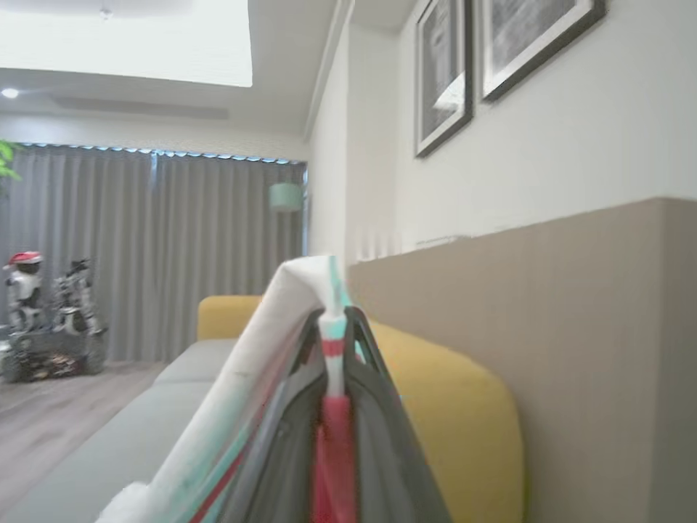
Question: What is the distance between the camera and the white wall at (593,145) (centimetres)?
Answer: Its depth is about 78.0 cm.

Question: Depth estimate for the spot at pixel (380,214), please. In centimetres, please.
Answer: It's 191.5 cm away.

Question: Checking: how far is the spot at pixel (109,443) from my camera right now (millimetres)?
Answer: Around 861 mm.

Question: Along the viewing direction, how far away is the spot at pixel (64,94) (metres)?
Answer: Close to 3.086 m.

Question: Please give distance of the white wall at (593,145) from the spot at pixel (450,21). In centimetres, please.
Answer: I get 88.5 cm.

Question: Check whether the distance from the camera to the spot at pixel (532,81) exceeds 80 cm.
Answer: yes

